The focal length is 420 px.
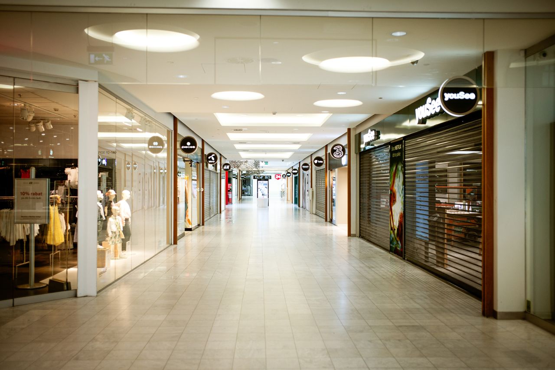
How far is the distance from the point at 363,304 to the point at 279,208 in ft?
79.8

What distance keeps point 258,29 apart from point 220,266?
527 cm

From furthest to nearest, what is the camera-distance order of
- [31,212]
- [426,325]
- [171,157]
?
[171,157] > [31,212] > [426,325]

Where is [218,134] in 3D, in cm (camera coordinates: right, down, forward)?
(-209, -178, 1466)

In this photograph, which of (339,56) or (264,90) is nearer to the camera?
(339,56)

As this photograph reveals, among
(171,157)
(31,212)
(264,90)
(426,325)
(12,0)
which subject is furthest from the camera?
(171,157)

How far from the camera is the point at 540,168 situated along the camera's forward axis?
4789 millimetres

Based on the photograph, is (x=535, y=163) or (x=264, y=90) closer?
(x=535, y=163)

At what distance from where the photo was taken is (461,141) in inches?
247

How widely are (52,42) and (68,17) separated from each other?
0.79 meters

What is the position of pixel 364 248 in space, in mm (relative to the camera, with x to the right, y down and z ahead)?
(2259, 1631, 10742)

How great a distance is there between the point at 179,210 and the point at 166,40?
29.0ft

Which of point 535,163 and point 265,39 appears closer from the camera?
point 265,39

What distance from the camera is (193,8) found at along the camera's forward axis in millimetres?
3578

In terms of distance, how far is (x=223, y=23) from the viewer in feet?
13.4

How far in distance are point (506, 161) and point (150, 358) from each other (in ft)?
14.6

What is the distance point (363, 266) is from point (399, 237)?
1.49m

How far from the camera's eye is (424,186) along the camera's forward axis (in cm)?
777

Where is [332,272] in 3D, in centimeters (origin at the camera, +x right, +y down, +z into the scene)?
(100, 161, 761)

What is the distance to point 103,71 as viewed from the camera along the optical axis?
425 centimetres

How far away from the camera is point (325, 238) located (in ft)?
41.8

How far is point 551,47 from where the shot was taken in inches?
173

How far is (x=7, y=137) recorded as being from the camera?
570 cm
